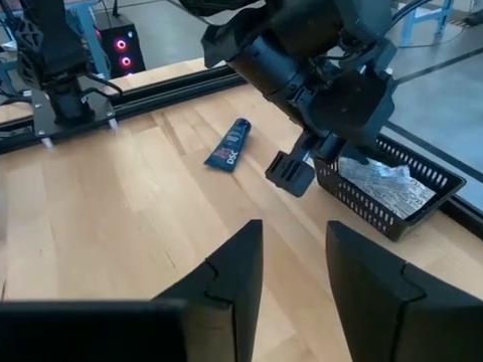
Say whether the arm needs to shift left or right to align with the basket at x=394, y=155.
Right.

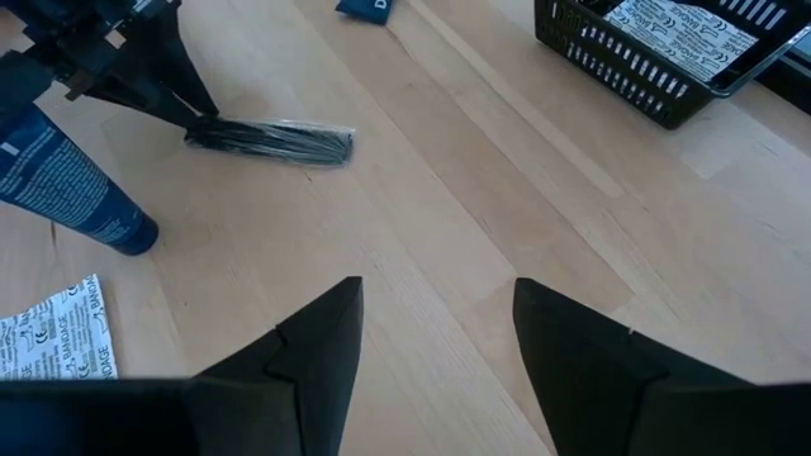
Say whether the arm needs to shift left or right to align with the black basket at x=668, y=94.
Right.

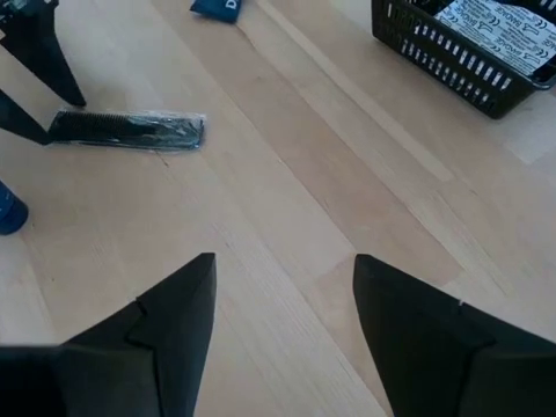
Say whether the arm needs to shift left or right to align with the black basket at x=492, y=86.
Right.

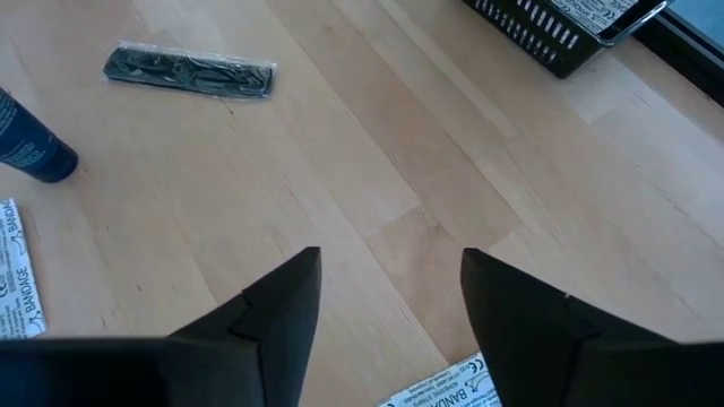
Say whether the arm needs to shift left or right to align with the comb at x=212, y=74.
Left.

